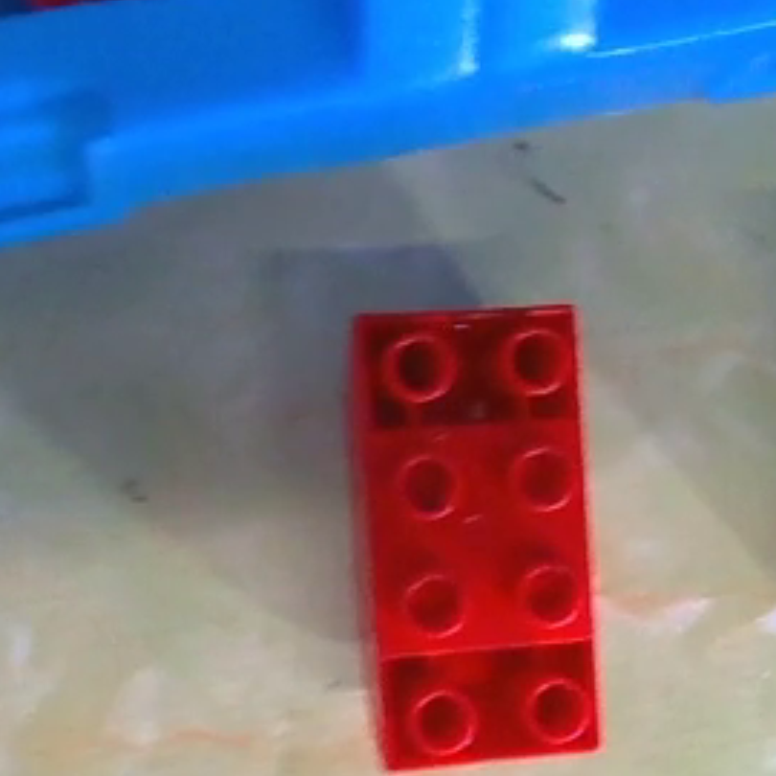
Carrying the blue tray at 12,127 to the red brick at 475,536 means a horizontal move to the right in the frame.
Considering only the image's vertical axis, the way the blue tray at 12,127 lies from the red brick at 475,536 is up.
